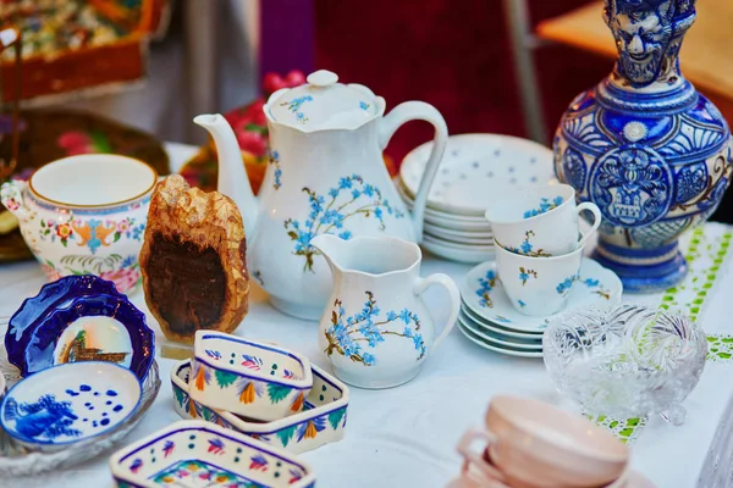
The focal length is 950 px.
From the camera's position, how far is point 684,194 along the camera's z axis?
1022 mm

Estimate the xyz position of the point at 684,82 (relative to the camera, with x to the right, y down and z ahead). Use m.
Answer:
(0.35, -0.18, 1.03)

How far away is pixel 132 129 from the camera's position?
1.39m

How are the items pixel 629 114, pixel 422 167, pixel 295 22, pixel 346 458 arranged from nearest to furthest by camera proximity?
pixel 346 458, pixel 629 114, pixel 422 167, pixel 295 22

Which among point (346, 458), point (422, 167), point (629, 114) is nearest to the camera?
point (346, 458)

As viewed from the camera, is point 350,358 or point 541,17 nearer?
point 350,358

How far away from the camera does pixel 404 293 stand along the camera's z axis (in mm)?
887

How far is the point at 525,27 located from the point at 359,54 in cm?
41

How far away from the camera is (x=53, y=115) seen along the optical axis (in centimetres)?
144

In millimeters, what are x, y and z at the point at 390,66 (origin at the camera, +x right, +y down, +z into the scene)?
(60, -445, 2367)

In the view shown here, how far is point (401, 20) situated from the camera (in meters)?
2.30

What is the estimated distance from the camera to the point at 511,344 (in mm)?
964

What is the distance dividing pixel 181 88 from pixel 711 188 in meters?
1.60

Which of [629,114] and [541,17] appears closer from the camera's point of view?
[629,114]

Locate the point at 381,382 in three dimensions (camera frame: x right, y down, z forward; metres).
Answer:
(0.01, 0.13, 0.92)

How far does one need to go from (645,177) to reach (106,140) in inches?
29.8

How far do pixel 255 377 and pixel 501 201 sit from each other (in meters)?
0.36

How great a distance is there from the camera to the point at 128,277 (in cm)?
107

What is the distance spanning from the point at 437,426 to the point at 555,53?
5.36 ft

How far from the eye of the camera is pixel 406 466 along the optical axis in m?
0.83

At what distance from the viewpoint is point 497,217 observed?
1011 mm

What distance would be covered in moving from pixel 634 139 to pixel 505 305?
0.74 feet
